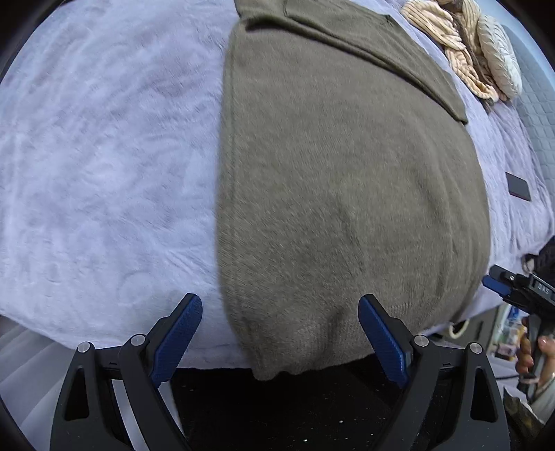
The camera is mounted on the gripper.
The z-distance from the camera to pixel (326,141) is 5.8 in.
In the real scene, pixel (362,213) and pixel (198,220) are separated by 4.3 in, point to point.
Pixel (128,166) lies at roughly 4.9 in from the camera.
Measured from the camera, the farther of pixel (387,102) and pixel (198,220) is pixel (387,102).
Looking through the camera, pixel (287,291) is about 5.1 in away.
